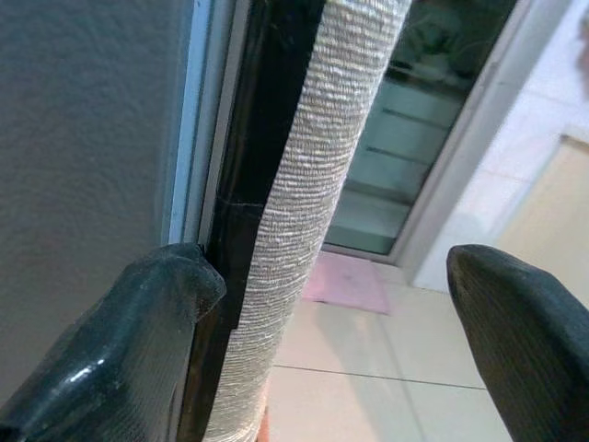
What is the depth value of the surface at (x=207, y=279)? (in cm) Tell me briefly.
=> About 9.1 centimetres from the camera.
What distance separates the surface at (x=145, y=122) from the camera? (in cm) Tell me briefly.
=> Roughly 8.9 centimetres.
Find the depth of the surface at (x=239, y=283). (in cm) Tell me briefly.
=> Approximately 9.8 centimetres.
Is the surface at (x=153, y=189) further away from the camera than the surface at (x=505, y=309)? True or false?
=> True.
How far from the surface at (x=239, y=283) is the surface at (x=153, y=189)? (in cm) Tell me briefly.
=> Roughly 3.3 centimetres in a straight line.
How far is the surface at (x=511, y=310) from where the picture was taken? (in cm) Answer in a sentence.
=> It's roughly 7.1 centimetres from the lens.
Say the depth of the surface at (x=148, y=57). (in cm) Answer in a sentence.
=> The camera is 8.1 centimetres from the surface at (x=148, y=57).
